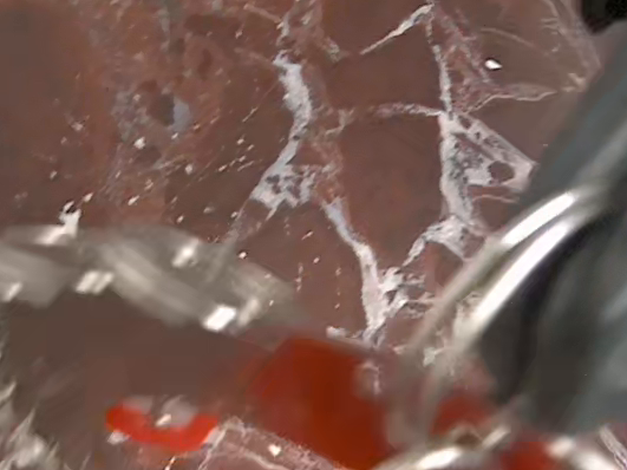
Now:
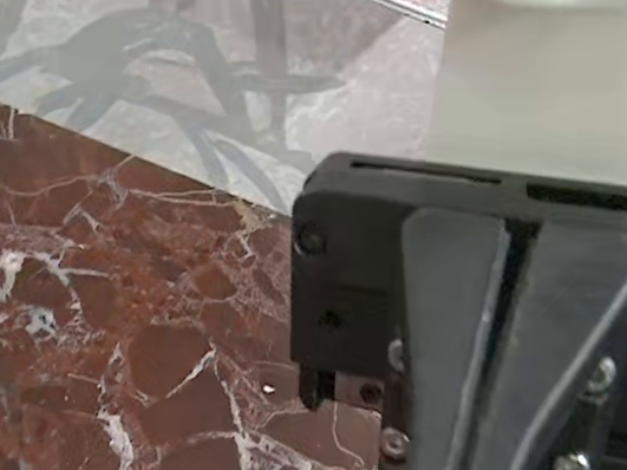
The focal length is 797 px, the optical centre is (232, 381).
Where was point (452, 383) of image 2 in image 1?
moved
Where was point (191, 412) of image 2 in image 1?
[389, 77]
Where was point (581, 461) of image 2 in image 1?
moved
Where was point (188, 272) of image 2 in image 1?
out of view
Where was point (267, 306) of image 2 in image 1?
out of view
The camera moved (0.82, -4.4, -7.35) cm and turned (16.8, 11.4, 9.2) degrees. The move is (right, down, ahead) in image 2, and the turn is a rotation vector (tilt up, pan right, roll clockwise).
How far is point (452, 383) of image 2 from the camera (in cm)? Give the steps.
In image 1: it moved, so can't triangulate
Depth ≈ 13.6 cm
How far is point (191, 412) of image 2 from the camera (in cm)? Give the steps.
In image 1: (389, 77)
Lens distortion: small, but non-square pixels can throw off triangulation
Depth ≈ 51.3 cm
